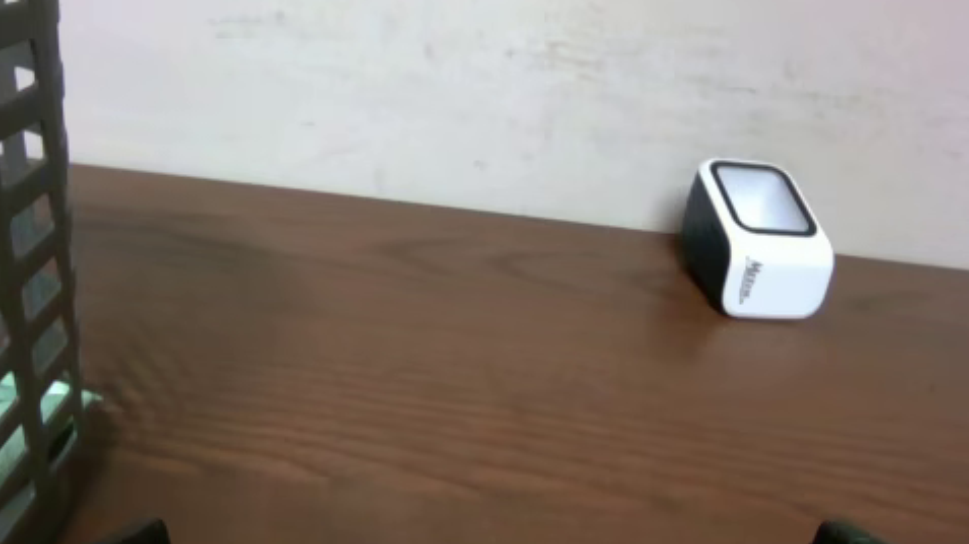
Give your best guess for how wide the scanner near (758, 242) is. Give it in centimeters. 11.8cm.
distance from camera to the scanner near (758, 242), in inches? 18.7in.
